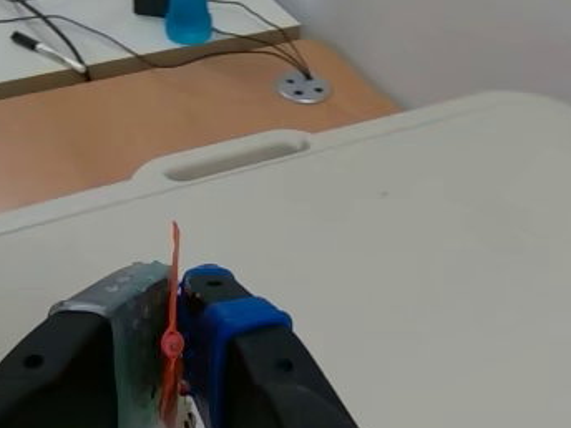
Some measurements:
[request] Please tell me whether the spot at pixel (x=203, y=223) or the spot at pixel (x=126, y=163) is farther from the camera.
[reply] the spot at pixel (x=126, y=163)
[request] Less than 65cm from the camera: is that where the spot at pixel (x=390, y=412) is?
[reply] yes
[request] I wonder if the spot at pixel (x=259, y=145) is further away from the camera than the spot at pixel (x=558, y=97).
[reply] no
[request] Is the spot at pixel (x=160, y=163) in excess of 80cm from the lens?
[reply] no
